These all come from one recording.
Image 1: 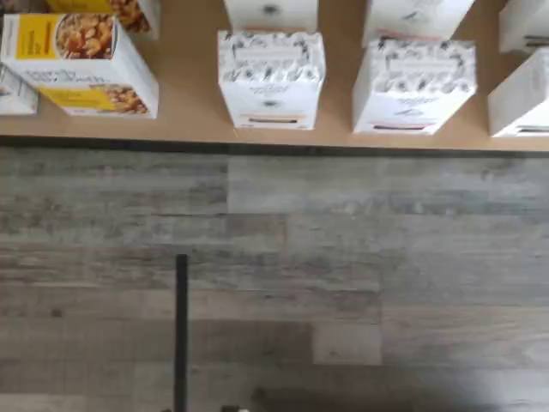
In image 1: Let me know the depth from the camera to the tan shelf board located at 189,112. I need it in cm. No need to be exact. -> 79
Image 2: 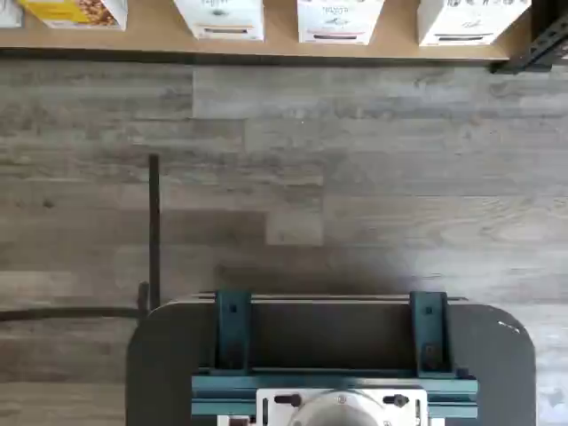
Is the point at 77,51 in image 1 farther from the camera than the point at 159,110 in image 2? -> No
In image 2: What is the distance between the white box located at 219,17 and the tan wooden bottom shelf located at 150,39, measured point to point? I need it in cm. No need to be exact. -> 16
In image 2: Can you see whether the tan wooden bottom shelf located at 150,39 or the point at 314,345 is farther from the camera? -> tan wooden bottom shelf located at 150,39
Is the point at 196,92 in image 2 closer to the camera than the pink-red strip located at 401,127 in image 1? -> No
